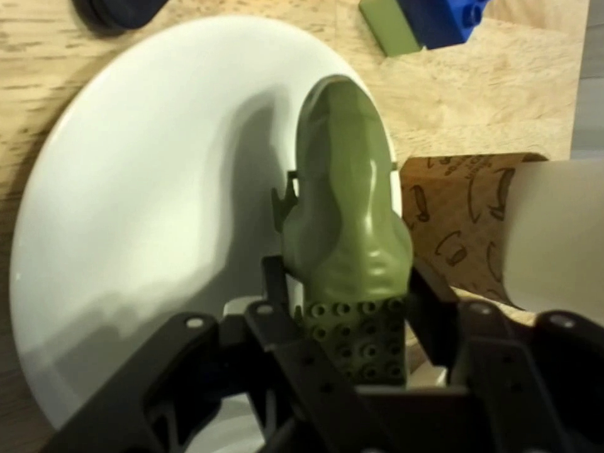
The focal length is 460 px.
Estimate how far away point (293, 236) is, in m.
0.151
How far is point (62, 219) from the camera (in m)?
0.131
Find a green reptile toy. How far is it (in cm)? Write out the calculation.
Location: (347, 246)
Edges: (282, 247), (403, 222)
Size in pixels = √((403 − 282)² + (247 − 222)²) = 124 px
Real size ≈ 4.0 cm
Depth = focal length × real size / size in pixels = 460 × 4.0 / 124 = 14.8 cm
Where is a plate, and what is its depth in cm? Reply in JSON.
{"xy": [146, 236], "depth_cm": 15.7}
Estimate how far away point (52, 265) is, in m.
0.133
